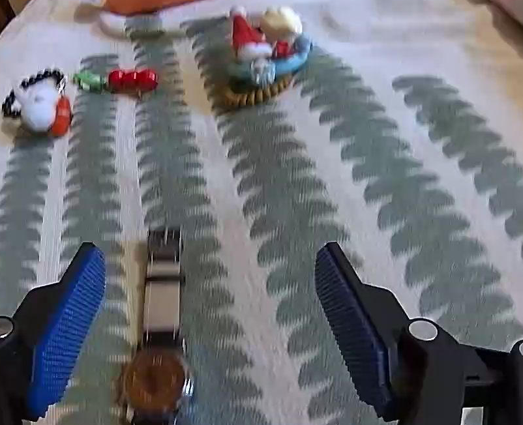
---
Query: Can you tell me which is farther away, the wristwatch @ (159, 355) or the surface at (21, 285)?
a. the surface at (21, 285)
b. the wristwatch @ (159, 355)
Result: a. the surface at (21, 285)
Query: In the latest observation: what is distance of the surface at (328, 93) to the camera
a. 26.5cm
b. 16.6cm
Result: a. 26.5cm
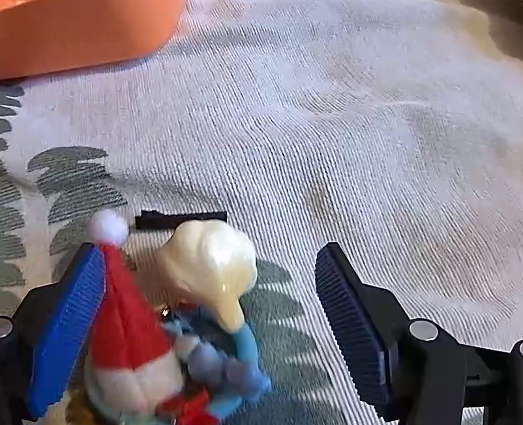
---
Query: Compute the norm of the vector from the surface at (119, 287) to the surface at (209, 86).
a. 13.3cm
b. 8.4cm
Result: a. 13.3cm
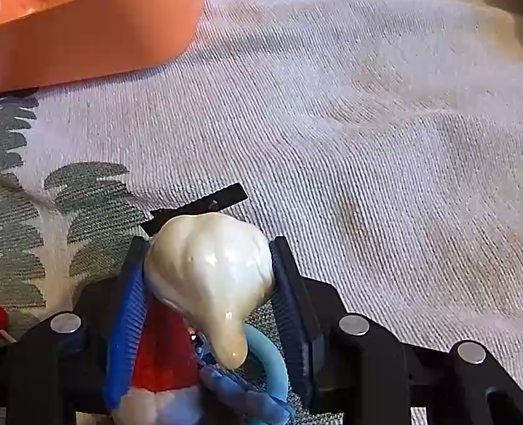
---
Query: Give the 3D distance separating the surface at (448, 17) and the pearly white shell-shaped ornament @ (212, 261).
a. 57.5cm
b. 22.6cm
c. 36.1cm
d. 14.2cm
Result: b. 22.6cm
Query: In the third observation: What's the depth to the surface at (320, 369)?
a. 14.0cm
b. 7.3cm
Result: b. 7.3cm
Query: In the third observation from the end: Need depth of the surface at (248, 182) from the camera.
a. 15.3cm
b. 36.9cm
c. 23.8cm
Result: c. 23.8cm
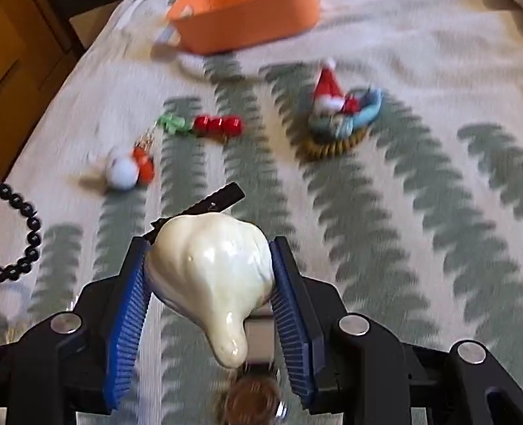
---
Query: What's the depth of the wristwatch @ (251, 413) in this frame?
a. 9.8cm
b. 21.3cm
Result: b. 21.3cm
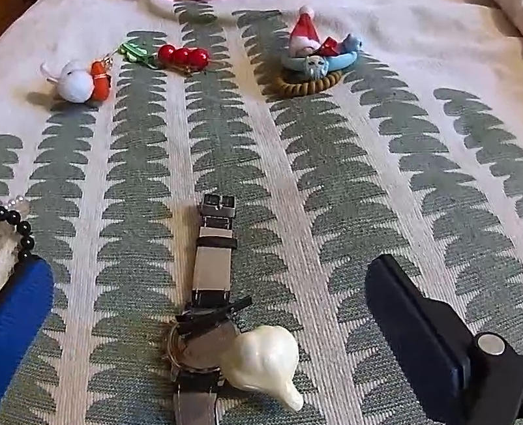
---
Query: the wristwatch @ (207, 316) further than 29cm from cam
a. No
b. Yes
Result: a. No
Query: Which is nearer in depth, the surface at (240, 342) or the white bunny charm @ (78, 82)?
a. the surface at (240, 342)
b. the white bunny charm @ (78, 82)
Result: a. the surface at (240, 342)
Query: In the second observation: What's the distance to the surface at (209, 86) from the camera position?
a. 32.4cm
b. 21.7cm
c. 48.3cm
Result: b. 21.7cm
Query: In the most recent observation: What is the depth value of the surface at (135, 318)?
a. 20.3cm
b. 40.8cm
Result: a. 20.3cm
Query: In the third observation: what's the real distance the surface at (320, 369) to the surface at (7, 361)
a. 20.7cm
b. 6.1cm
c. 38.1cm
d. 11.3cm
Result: b. 6.1cm
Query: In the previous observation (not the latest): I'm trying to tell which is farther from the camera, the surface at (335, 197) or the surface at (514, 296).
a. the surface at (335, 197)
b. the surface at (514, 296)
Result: a. the surface at (335, 197)
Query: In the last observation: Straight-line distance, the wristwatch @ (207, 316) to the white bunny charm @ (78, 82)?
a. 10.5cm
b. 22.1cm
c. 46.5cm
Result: b. 22.1cm
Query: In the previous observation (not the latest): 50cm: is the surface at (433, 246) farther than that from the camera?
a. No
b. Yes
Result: a. No
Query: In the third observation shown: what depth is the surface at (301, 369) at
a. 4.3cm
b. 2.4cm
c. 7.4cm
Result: c. 7.4cm
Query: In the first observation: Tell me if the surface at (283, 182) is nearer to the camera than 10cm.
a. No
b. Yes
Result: a. No
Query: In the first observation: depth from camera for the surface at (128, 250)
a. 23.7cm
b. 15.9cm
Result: a. 23.7cm
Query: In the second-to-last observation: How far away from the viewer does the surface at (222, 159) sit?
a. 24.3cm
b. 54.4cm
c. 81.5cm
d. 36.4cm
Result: d. 36.4cm
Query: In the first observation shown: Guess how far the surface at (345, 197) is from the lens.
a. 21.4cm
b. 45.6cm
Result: a. 21.4cm
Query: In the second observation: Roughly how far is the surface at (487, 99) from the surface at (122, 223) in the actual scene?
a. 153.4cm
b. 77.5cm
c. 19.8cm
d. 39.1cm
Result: c. 19.8cm
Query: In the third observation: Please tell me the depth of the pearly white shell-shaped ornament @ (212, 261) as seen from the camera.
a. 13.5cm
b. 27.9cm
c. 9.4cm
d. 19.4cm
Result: c. 9.4cm
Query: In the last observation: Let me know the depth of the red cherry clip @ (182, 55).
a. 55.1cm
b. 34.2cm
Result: b. 34.2cm
